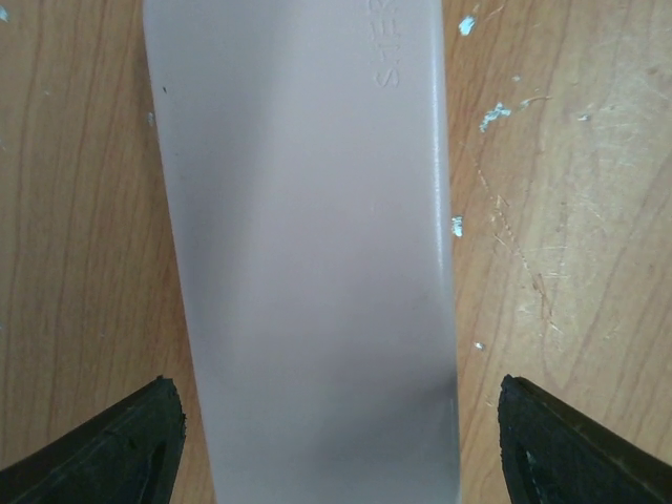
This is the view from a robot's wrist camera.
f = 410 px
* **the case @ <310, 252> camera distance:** 9.9 cm.
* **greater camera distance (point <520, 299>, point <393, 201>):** Point <520, 299>.
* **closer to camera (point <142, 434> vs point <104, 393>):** Point <142, 434>.
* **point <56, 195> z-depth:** 13.5 cm.
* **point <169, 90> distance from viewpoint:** 9.5 cm.
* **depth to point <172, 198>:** 10.0 cm.
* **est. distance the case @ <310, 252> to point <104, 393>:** 10.3 cm.
